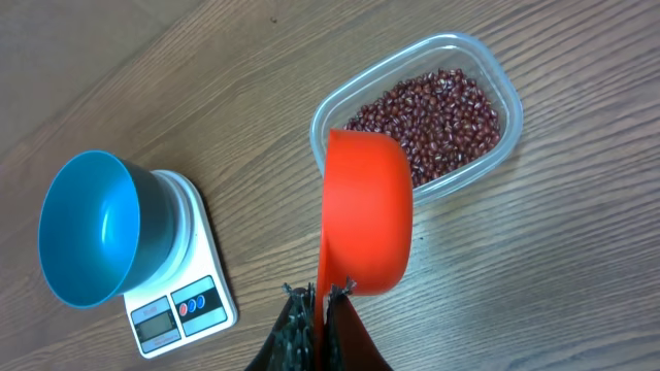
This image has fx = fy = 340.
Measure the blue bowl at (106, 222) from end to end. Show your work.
Real span: about 16.4 cm
Endpoints: (68, 303), (136, 166)
Apparent span = sqrt((136 - 68)^2 + (303 - 166)^2) = 153 px
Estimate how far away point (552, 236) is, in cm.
27.8
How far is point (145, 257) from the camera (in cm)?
33.9
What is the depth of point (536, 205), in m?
0.286
